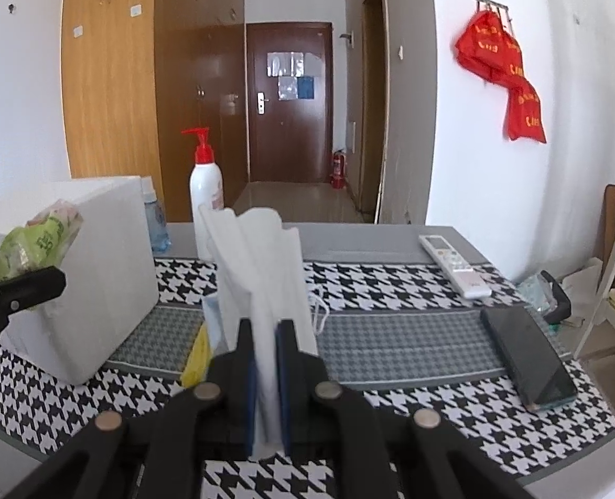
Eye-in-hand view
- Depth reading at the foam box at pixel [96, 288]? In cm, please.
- 25.0 cm
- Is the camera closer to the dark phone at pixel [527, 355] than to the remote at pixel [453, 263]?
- yes
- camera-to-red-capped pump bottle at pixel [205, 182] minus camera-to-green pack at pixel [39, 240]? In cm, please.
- 29.8 cm
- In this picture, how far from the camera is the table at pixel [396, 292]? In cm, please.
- 41.5 cm
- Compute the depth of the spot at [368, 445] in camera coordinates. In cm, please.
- 5.7 cm
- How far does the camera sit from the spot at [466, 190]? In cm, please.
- 135.8 cm
